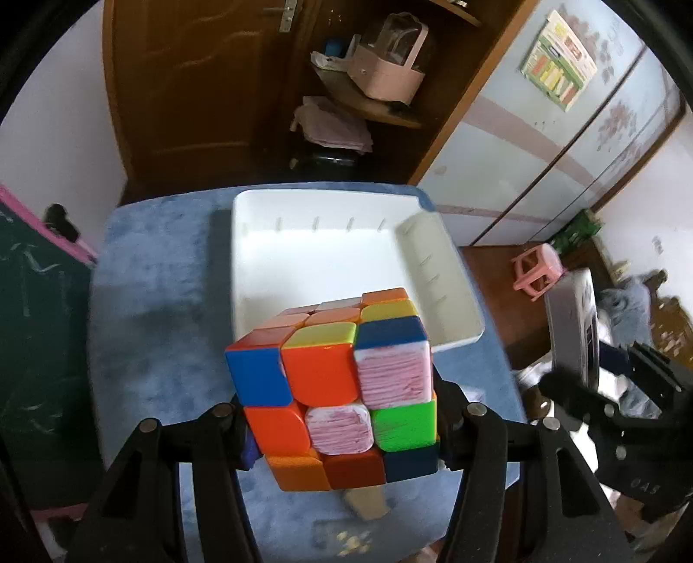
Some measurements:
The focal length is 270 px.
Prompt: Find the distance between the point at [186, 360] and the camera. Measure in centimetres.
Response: Maybe 27.6 cm.

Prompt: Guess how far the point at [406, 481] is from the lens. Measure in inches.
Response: Estimated at 11.3 in.

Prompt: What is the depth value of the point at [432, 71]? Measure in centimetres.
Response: Depth: 59.9 cm.

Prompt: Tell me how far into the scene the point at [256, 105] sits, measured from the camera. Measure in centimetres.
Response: Roughly 94.6 cm from the viewpoint.

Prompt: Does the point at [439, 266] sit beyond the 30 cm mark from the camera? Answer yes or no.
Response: Yes

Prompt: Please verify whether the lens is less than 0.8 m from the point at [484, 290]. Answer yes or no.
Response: No

